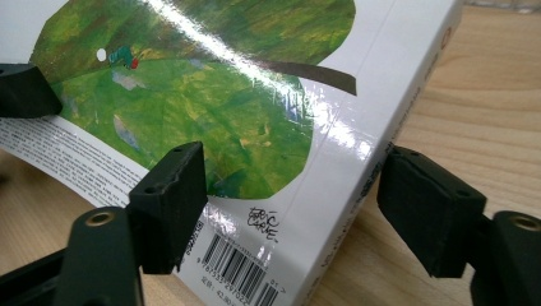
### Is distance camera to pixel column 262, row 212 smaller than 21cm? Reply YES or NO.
YES

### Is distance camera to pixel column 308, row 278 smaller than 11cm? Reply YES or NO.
YES

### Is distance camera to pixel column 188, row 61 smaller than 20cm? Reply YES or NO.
YES

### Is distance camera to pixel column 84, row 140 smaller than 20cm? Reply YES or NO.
YES

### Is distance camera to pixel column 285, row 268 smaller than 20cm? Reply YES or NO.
YES

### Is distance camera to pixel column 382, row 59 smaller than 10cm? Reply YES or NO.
YES

